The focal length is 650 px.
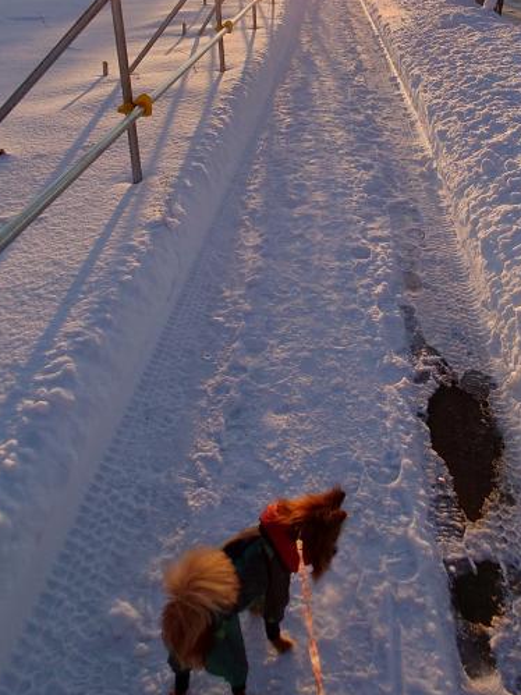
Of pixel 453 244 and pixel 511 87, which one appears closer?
pixel 453 244

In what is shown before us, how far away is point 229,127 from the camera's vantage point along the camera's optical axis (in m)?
5.51

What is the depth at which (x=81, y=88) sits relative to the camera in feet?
21.9

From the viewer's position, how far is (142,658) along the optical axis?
6.98ft

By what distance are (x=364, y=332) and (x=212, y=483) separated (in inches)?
46.8

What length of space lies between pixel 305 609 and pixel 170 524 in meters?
0.58

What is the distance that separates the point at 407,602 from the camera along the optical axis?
220 centimetres

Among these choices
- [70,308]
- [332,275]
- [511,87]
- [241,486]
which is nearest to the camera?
[241,486]

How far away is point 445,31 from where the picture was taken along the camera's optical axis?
30.5ft

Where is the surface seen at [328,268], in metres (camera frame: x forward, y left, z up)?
(3.88, -0.42, 0.50)

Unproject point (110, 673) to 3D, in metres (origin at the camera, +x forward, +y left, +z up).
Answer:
(2.09, 0.41, -0.89)

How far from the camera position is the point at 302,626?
2215 mm

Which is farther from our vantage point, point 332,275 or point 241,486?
point 332,275

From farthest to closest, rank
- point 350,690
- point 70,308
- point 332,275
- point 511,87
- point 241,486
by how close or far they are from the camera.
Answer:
point 511,87 → point 332,275 → point 70,308 → point 241,486 → point 350,690

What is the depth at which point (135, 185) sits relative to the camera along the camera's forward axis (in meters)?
4.38

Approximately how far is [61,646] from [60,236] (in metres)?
2.24

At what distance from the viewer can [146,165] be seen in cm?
469

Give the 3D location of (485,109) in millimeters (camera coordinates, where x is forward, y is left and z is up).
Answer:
(5782, -2163, 2288)

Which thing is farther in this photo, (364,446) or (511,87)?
(511,87)

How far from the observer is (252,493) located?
8.32 feet

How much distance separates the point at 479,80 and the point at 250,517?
6037 mm

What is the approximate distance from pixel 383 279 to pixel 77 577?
7.43 feet

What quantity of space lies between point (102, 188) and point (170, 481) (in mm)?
2431
